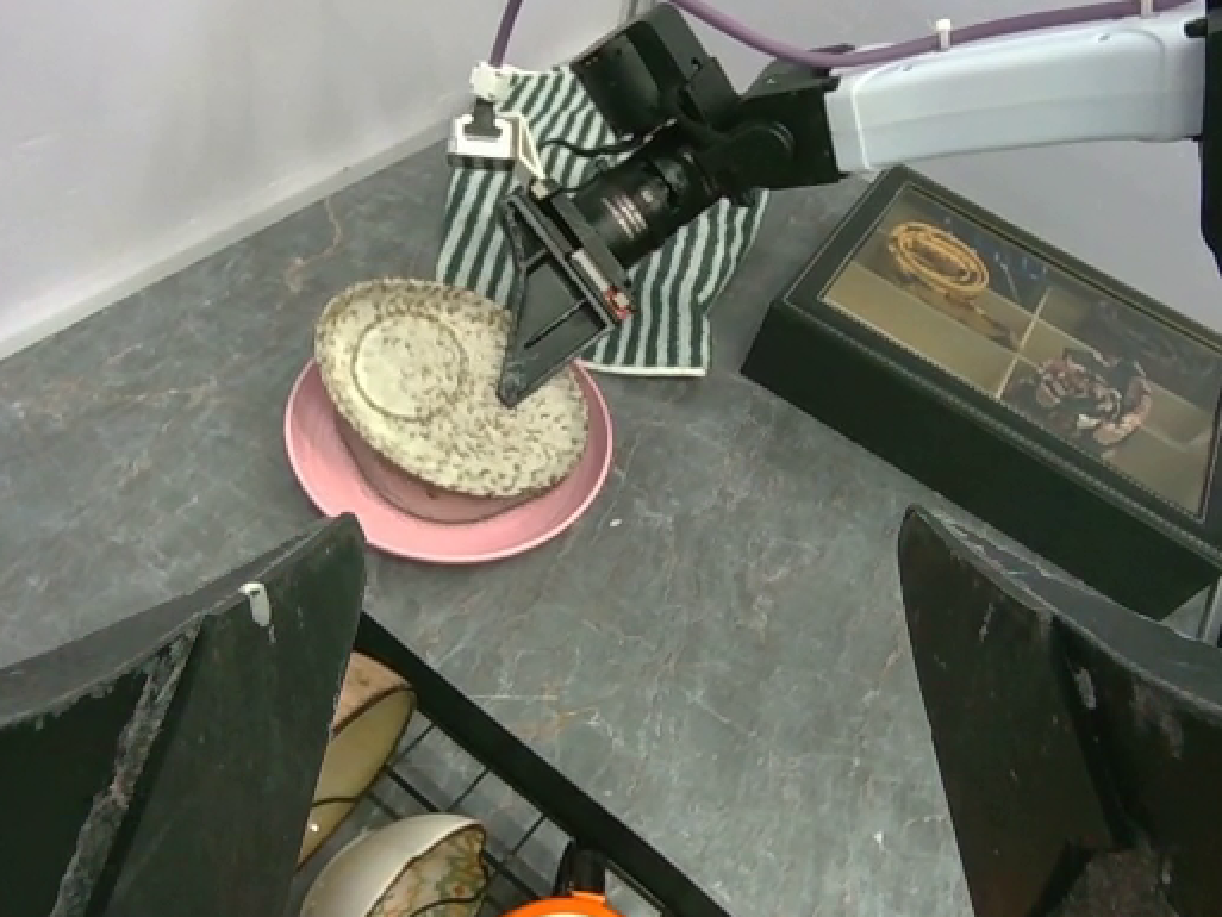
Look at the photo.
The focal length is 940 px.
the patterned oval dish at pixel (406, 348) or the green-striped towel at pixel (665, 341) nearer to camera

patterned oval dish

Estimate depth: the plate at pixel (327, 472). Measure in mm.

544

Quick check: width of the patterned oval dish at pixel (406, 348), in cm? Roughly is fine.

11

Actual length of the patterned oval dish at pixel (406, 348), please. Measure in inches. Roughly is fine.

7

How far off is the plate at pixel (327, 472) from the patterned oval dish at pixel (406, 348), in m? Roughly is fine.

0.09

